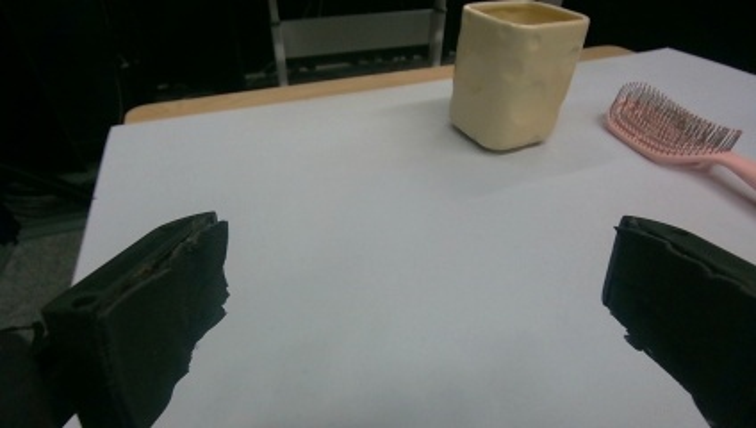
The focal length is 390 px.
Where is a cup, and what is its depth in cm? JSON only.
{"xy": [521, 40], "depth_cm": 29.0}
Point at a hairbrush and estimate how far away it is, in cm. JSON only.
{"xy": [678, 138], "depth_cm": 35.6}
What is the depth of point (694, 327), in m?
0.07
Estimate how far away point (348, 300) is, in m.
0.23
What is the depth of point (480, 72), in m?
0.33
